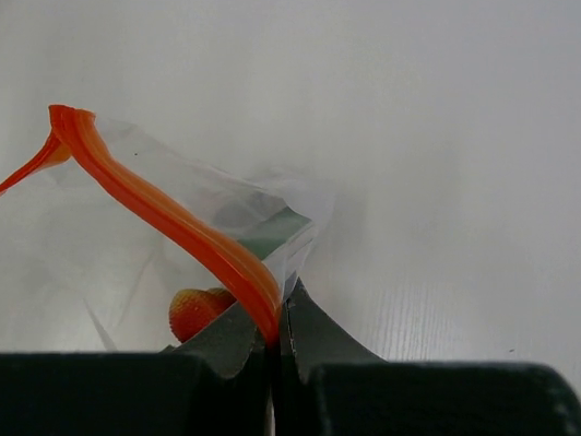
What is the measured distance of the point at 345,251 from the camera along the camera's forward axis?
0.346m

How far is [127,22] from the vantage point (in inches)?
15.79

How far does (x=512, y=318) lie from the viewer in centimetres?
33.0

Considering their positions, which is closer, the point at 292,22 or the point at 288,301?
the point at 288,301

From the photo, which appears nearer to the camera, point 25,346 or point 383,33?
point 25,346

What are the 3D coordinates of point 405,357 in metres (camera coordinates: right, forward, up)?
(0.088, 0.327, -0.107)

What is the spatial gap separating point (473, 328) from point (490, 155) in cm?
14.3

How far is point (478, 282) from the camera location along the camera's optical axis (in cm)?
33.7

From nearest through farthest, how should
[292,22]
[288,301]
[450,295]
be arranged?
[288,301]
[450,295]
[292,22]

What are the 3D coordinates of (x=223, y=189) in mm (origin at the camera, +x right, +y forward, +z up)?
(-56, 359, 24)

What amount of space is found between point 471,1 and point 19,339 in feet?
1.618

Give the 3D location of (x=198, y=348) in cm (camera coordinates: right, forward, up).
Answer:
(-1.7, 8.0, -2.4)

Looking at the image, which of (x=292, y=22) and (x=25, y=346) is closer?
(x=25, y=346)

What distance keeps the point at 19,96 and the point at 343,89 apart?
29.8cm

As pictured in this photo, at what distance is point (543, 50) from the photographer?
37.7cm

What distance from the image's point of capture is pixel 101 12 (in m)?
0.405

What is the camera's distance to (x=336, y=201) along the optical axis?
0.355 metres

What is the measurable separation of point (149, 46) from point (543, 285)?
0.397 m

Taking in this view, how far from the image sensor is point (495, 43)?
1.247ft

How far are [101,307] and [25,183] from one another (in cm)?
13.3

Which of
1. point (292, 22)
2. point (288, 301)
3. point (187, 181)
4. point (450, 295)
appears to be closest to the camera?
point (288, 301)

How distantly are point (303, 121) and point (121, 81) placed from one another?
0.562 ft

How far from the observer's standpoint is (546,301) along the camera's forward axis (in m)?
0.332
